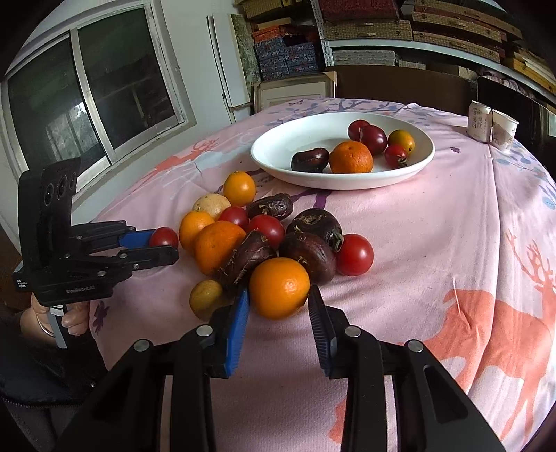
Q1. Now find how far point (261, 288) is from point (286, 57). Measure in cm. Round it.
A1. 170 cm.

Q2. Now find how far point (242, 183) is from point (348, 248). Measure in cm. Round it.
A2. 14 cm.

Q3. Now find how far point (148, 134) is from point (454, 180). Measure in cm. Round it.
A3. 150 cm.

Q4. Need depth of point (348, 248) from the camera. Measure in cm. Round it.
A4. 13 cm.

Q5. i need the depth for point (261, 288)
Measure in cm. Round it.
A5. 11 cm.

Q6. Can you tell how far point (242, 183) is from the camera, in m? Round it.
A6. 0.22 m.

